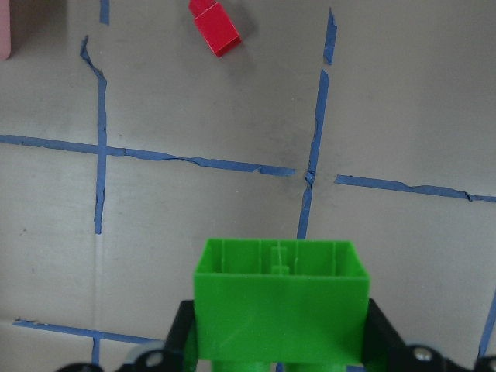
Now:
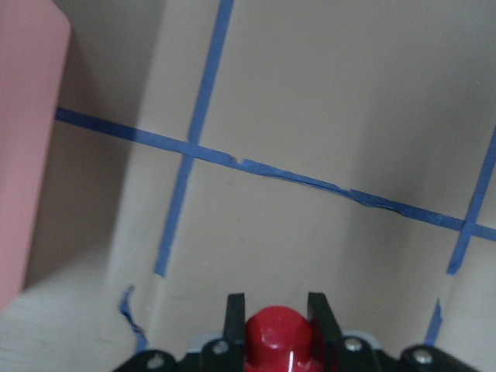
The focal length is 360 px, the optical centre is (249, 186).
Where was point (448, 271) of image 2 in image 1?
out of view
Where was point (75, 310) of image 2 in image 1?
[54, 64]
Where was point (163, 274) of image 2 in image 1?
[109, 24]
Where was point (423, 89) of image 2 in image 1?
out of view
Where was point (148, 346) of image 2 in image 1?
[110, 85]
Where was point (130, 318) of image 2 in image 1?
[93, 64]
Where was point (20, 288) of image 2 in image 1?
[13, 51]
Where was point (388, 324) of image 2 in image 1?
[293, 38]
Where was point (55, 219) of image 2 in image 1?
out of view
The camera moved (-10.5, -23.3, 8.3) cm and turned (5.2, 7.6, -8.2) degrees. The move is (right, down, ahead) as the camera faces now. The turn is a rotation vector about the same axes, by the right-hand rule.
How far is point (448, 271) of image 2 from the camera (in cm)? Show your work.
Same point in image 1: out of view, so can't triangulate
Depth by eye ≈ 30.4 cm
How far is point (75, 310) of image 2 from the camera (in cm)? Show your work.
Same point in image 1: (54, 64)
Lens distortion: small
Without the rotation = (54, 64) rotated by (-5.2, -7.6, 8.2) degrees = (14, 60)
Shift in y = 60 − 310 = -250 px
Pixels from centre = 60 − 186 = -126 px
Depth = (focal length × move down − pixels from centre × move ahead) / shift = (360 × (-23.3) − (-126) × 8.3) / (-250) = (-8388 − (-1045.8)) / (-250) = -7342.2 / (-250) = 29.4 cm
